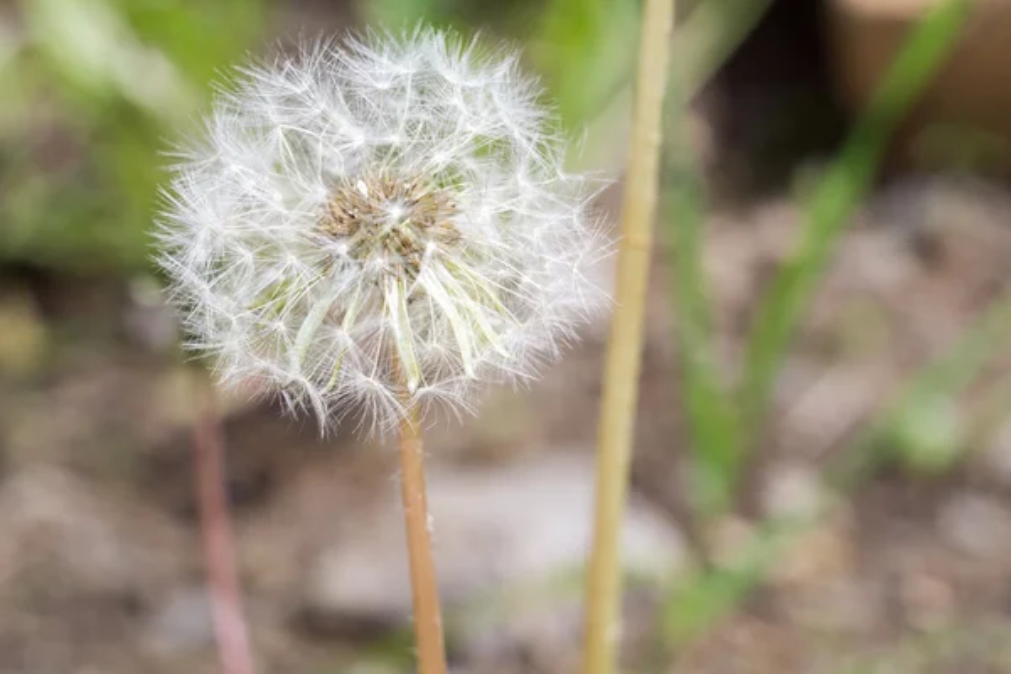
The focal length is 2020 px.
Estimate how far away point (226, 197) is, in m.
0.218
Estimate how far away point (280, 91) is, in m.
0.225
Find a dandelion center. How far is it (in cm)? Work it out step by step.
Position in the image: (390, 219)
Edges: (326, 211), (459, 231)
Size in pixels = √((459 - 326)² + (231 - 211)²) = 134 px
Actual size ≈ 1.3 cm
Distance from the camera = focal length × actual size / size in pixels = 2020 × 1.3 / 134 = 19.6 cm
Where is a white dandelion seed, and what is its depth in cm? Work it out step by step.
Position in the image: (381, 228)
Edges: (159, 238), (593, 218)
Size in pixels = √((593 - 159)² + (238 - 218)²) = 434 px
Actual size ≈ 4.6 cm
Distance from the camera = focal length × actual size / size in pixels = 2020 × 4.6 / 434 = 21.4 cm
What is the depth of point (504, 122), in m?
0.228
